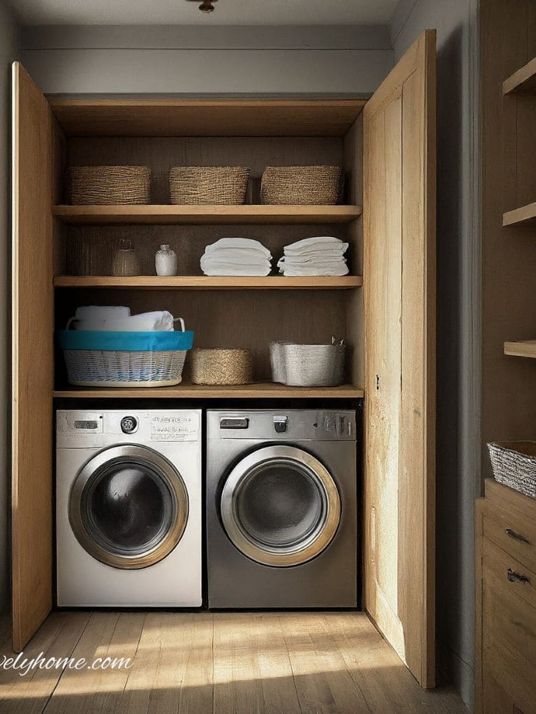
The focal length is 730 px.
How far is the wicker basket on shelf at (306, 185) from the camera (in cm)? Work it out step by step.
Endpoints: (260, 185), (342, 185)
Physical size: about 36.5 cm
Size in the image = 342 - 260 = 82 px
Depth = focal length * physical size / size in the image = 730 * 36.5 / 82 = 324.9 cm
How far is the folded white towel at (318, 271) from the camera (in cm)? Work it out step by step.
Endpoints: (279, 271), (348, 269)
Physical size: about 30.8 cm
Size in the image = sqrt((348 - 279)^2 + (271 - 269)^2) = 69 px
Depth = focal length * physical size / size in the image = 730 * 30.8 / 69 = 325.9 cm
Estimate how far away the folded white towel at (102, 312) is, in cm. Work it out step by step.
Endpoints: (75, 312), (130, 312)
Physical size: about 24.8 cm
Size in the image = 130 - 75 = 55 px
Depth = focal length * physical size / size in the image = 730 * 24.8 / 55 = 329.2 cm
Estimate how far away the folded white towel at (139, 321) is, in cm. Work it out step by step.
Endpoints: (105, 321), (174, 321)
Physical size: about 29.8 cm
Size in the image = 174 - 105 = 69 px
Depth = focal length * physical size / size in the image = 730 * 29.8 / 69 = 315.3 cm
